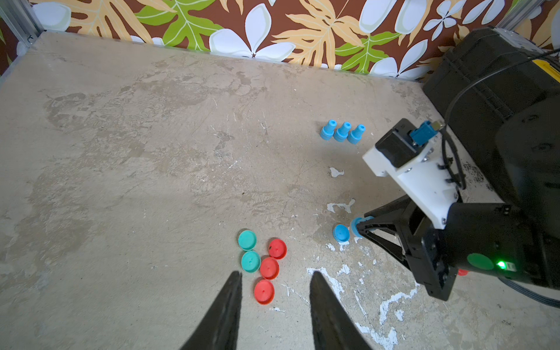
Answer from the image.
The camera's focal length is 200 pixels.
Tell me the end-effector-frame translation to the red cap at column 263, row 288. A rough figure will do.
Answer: 2 centimetres left / 15 centimetres down / 10 centimetres forward.
